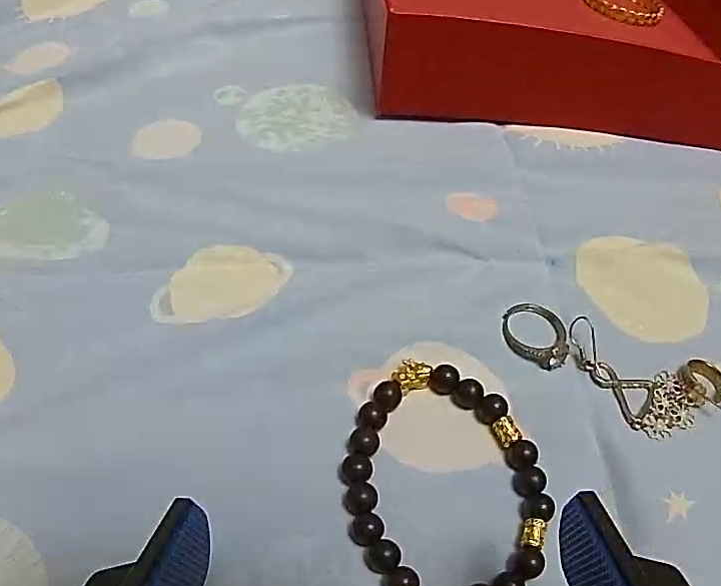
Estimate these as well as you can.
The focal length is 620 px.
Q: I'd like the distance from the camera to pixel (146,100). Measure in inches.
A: 10.4 inches
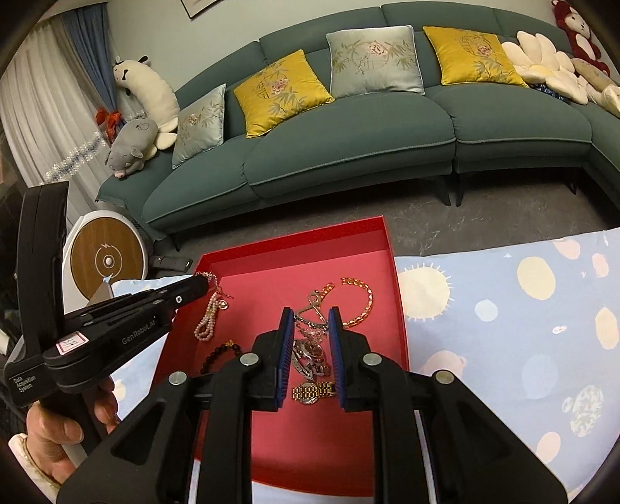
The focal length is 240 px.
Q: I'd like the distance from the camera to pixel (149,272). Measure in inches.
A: 47.6 inches
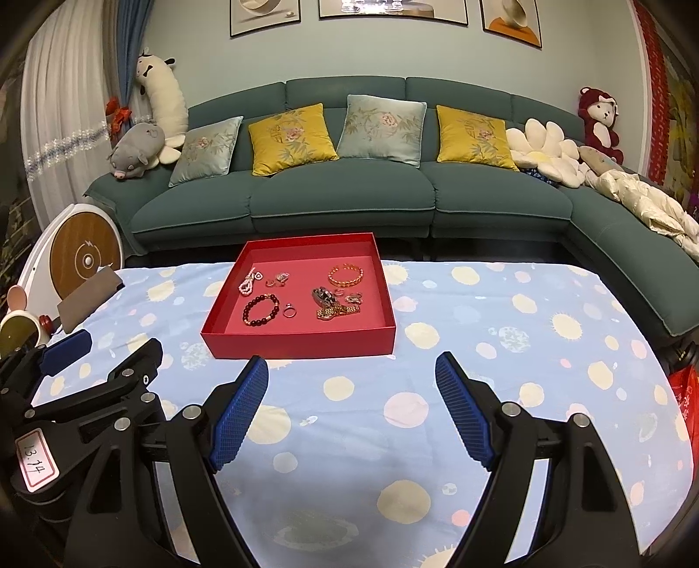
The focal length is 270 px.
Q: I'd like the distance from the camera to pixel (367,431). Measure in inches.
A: 9.6 inches
